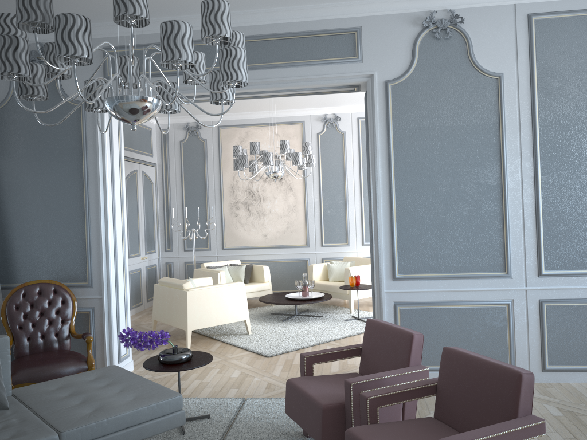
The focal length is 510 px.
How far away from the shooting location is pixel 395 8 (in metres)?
3.65

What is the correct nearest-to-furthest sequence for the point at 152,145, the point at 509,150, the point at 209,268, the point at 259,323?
1. the point at 509,150
2. the point at 259,323
3. the point at 209,268
4. the point at 152,145

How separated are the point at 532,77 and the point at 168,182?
17.8 ft

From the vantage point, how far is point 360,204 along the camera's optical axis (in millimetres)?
7304

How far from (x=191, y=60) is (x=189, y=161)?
5.96 metres

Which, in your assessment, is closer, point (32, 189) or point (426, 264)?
point (426, 264)

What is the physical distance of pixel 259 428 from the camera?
2.94 metres

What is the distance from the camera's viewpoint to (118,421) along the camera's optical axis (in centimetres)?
231

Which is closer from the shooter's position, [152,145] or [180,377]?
[180,377]

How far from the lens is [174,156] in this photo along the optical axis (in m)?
7.62

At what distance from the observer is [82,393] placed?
8.58 ft

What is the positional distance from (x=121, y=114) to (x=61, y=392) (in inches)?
61.1

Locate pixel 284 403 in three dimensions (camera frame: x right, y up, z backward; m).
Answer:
(-0.06, -1.26, -3.33)

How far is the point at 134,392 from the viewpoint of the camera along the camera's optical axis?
2605mm

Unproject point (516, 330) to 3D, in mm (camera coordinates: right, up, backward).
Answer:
(1564, -837, -3569)

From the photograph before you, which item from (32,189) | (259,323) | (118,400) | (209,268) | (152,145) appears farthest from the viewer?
(152,145)

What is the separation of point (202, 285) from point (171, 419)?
328 centimetres

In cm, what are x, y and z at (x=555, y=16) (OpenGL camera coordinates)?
(182, 135, -353)

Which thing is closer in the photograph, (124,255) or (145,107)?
(145,107)

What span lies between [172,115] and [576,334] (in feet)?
19.2

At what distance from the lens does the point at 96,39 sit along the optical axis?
392 cm

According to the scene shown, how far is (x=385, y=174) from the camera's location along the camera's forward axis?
12.0ft

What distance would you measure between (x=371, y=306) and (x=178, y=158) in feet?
11.6
